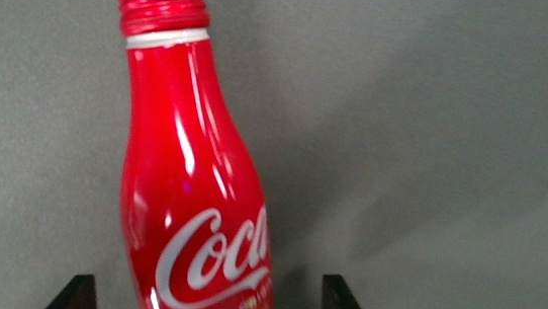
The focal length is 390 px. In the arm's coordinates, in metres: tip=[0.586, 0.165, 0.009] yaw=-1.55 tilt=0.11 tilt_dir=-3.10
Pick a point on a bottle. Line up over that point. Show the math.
Bottle: pixel (194, 218)
Where the gripper would land: (204, 282)
Gap right in the picture ≈ 0.000 m
Gap up in the picture ≈ 0.041 m
Picture right, in the arm's axes = (cos(yaw), sin(yaw)) = (cos(-1.55), sin(-1.55)) = (0.021, -1.000)
Picture up, in the arm's axes = (-sin(yaw), cos(yaw)) = (1.000, 0.021)
Move = gap right × picture right + gap up × picture up = 0.000 × (0.021, -1.000) + 0.041 × (1.000, 0.021) = (0.041, 0.001) m
Target = tip + move = (0.586, 0.165) + (0.041, 0.001) = (0.627, 0.166) m
Length of the move = √(0.041² + 0.001²) = 0.041 m
Lined up before the move (within 0.02 m)? 0.041 ≥ 0.02, so no
